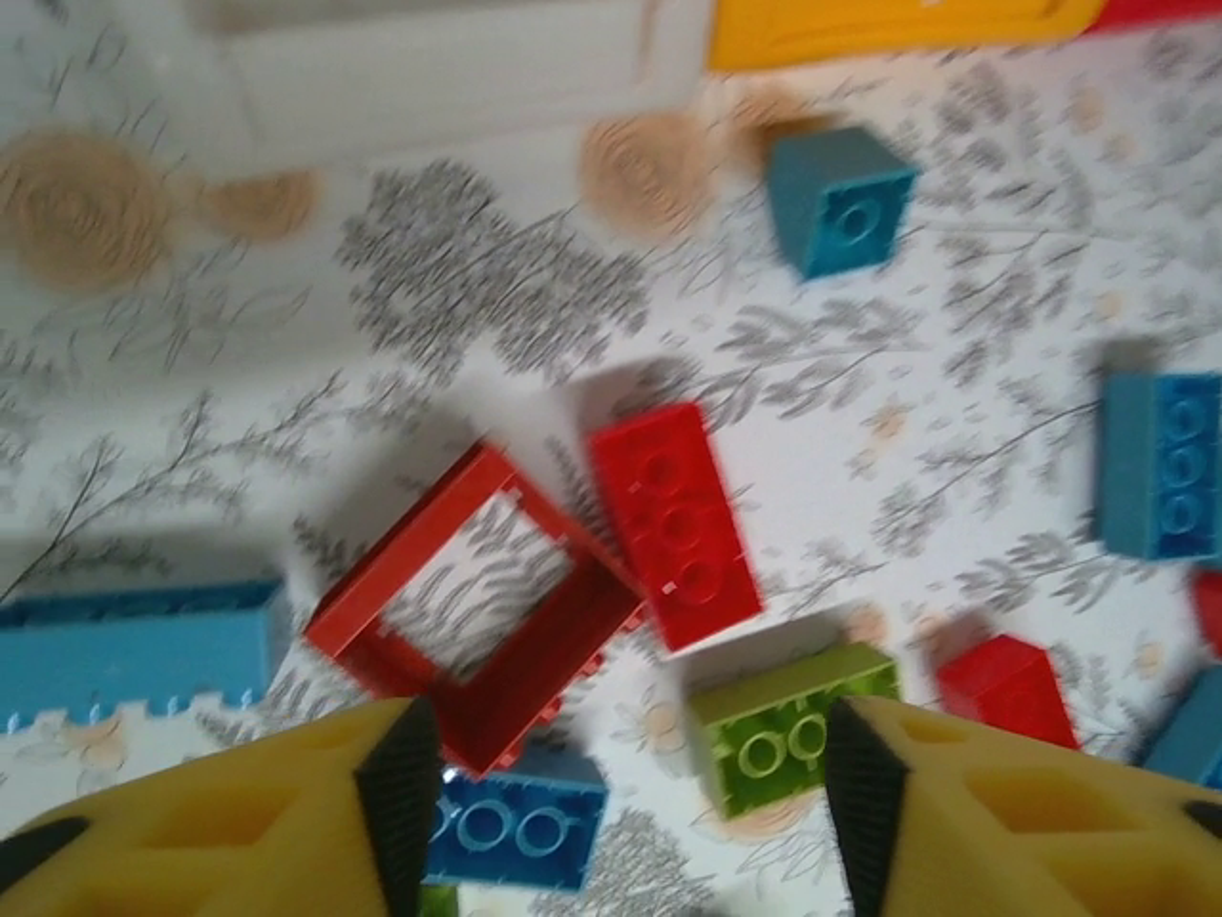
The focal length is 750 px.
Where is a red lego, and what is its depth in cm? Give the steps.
Location: (655, 467)
Opposite edges: (639, 417), (711, 635)
Size in the image = √((711 − 639)² + (635 − 417)²) = 230 px
Actual size ≈ 6.4 cm
Distance from the camera = focal length × actual size / size in the image = 750 × 6.4 / 230 = 20.9 cm
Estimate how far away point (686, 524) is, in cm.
20.5
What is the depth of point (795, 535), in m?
0.24
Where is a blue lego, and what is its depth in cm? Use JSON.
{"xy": [79, 654], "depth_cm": 16.1}
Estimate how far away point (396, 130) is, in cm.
16.8
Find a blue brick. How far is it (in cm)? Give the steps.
Location: (837, 186)
Opposite edges: (771, 212), (911, 189)
Size in the image = √((911 − 771)² + (212 − 189)²) = 142 px
Actual size ≈ 3.9 cm
Distance from the camera = focal length × actual size / size in the image = 750 × 3.9 / 142 = 20.6 cm
